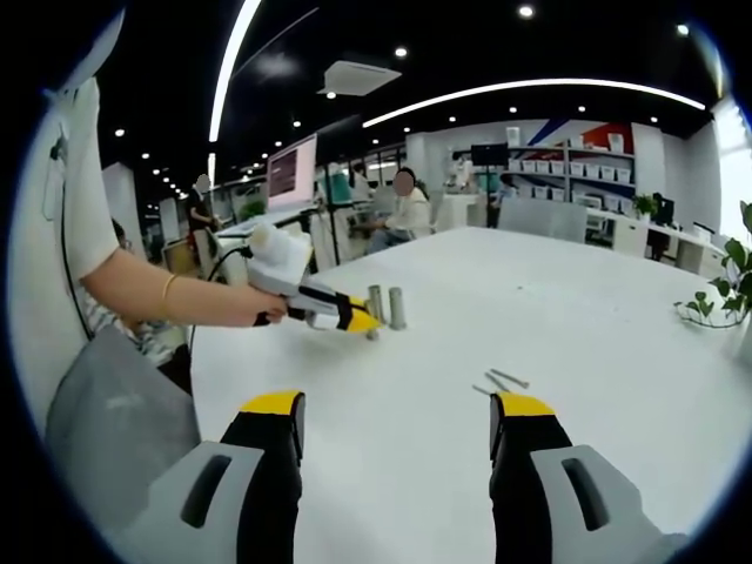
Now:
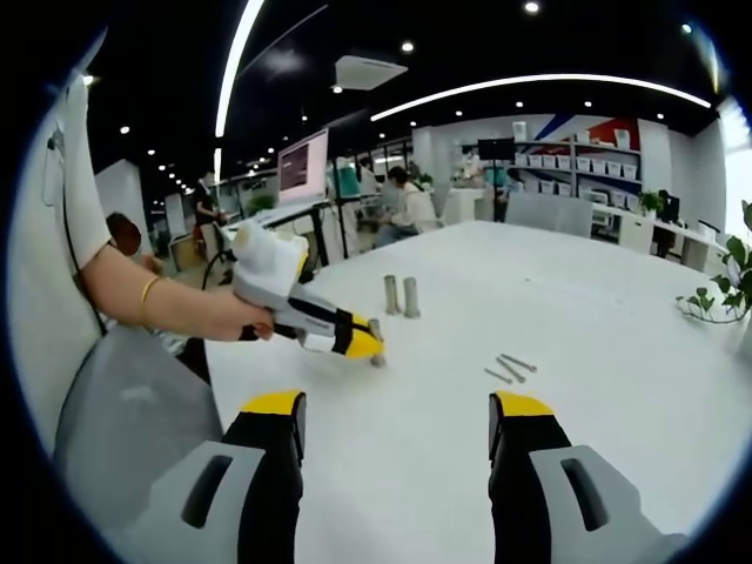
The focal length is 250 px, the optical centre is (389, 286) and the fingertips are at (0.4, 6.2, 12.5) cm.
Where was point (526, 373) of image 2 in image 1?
[517, 388]
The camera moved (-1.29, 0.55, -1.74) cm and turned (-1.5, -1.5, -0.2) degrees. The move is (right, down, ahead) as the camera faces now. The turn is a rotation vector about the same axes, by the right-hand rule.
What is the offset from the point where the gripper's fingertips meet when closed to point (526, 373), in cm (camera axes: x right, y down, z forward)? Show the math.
Same point in image 1: (517, 388)
Lens distortion: too large to triangulate
Estimated depth ~ 25.3 cm
Right of the camera ~ 16.5 cm
Down from the camera ~ 10.4 cm
Offset = (right, down, depth) - fingertips = (16.5, 10.4, 25.3) - (0.4, 6.2, 12.5) = (16.1, 4.2, 12.8) cm
If I closed now, would that point be between the fingertips? no
